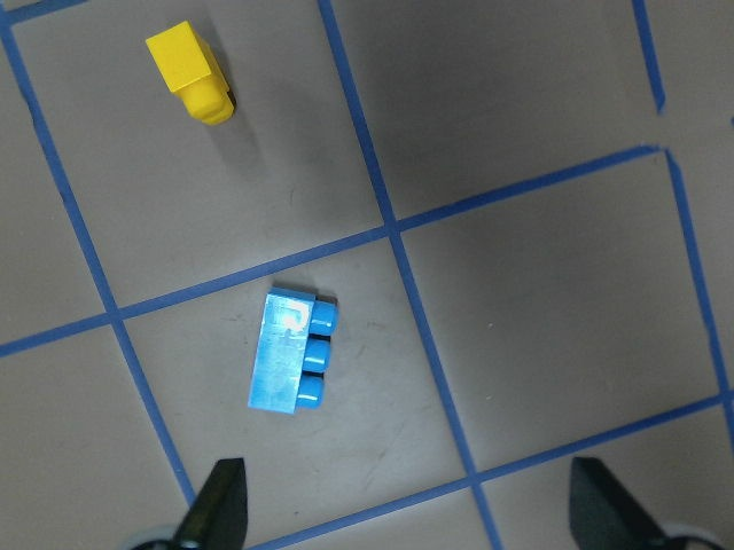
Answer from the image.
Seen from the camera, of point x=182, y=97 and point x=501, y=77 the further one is point x=501, y=77.
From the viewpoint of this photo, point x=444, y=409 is 46 centimeters away.
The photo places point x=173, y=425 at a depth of 45 centimeters.
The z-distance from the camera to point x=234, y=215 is 43 centimeters.
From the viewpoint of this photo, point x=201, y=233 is 43 centimeters away.
